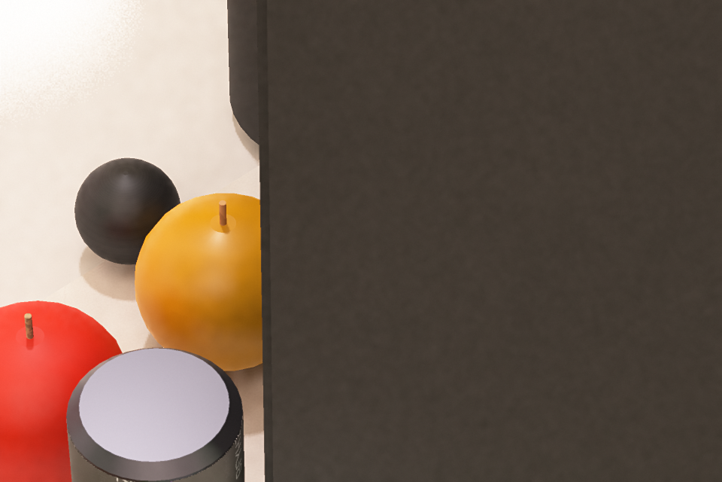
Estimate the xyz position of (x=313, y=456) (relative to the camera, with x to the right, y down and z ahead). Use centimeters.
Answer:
(-1.4, 6.3, 85.7)

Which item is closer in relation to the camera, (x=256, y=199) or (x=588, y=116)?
(x=588, y=116)

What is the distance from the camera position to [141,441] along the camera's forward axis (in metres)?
0.87

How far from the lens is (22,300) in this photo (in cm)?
109.3

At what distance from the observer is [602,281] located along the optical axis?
2.544 ft

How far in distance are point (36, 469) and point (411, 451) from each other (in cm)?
19.3

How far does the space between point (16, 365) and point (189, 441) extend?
0.447 feet

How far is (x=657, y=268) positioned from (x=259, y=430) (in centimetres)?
30.8

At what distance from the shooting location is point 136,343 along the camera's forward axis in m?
1.07

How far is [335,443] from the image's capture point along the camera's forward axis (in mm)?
850

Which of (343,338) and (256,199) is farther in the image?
(256,199)

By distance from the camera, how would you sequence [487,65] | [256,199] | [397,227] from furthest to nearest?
[256,199] > [397,227] > [487,65]

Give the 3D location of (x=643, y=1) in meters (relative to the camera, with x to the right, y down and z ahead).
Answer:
(0.068, -0.058, 0.705)

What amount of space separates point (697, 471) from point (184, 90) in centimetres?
41.1

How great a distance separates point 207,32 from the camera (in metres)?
1.20

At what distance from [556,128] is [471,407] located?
0.373ft

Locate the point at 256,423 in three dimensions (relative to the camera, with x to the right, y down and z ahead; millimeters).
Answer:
(-37, 65, 1049)

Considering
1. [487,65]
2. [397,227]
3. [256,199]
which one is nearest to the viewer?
[487,65]

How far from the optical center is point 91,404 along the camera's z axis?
0.88 metres

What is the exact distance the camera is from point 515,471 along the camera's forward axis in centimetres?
83.9

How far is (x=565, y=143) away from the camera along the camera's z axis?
2.440 ft

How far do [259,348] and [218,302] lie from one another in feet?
0.08
